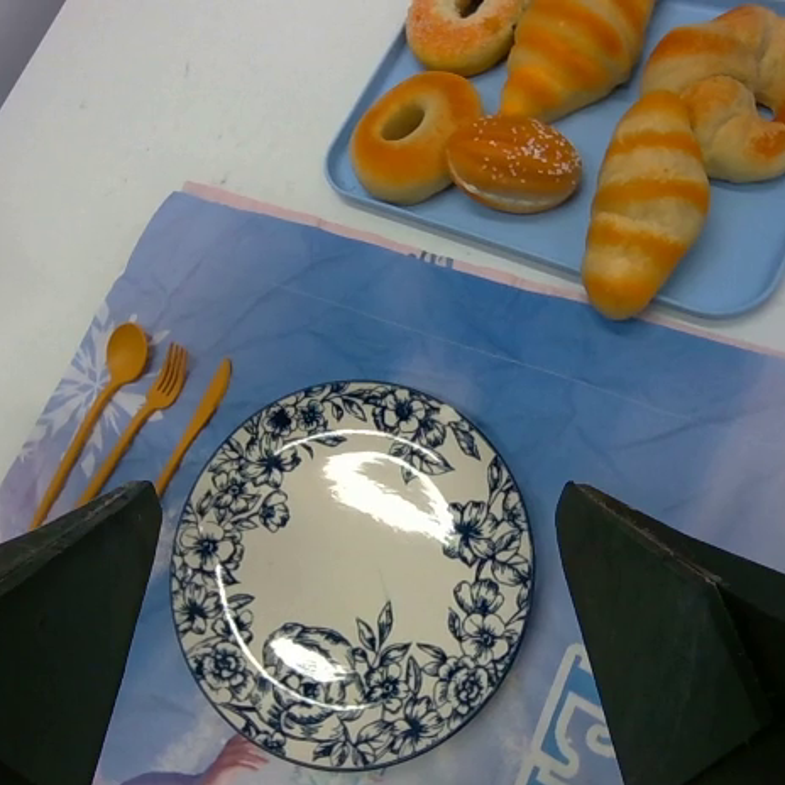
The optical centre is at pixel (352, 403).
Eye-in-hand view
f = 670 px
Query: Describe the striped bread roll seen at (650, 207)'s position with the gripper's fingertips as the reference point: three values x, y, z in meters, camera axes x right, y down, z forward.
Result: (0.160, -0.126, 0.206)
